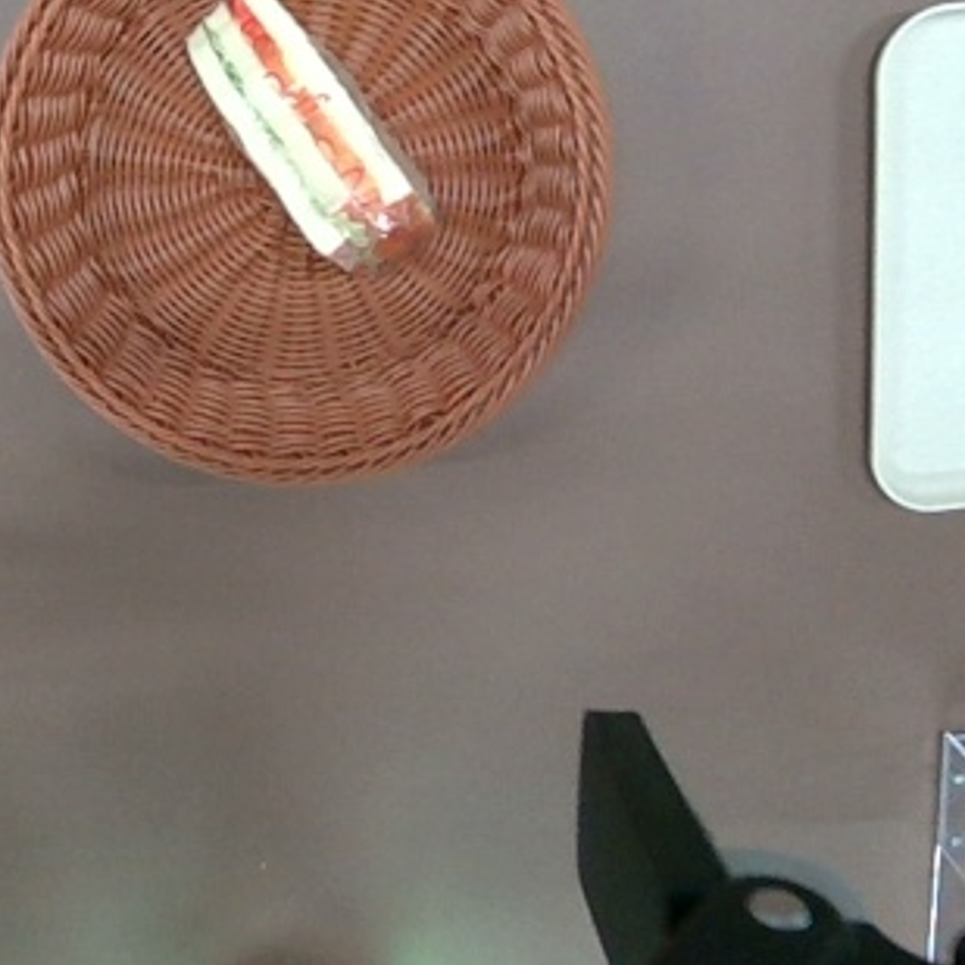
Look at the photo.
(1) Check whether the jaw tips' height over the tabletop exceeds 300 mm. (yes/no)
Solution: yes
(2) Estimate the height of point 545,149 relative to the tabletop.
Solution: Relative to the tabletop, the height of point 545,149 is 34 mm.
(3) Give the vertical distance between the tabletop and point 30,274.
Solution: Relative to the tabletop, the height of point 30,274 is 51 mm.
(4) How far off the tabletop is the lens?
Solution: The lens's height over the tabletop is 619 mm.
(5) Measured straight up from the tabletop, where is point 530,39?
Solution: Measured up from the tabletop, point 530,39 is at 47 mm.
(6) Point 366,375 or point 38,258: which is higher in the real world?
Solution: Of point 366,375 and point 38,258, point 38,258 is higher.
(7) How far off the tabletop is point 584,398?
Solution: Point 584,398 is 0 mm above the tabletop.
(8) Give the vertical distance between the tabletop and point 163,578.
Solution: Relative to the tabletop, the height of point 163,578 is 0 mm.
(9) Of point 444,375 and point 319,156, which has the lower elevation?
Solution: The one that's lower is point 444,375.
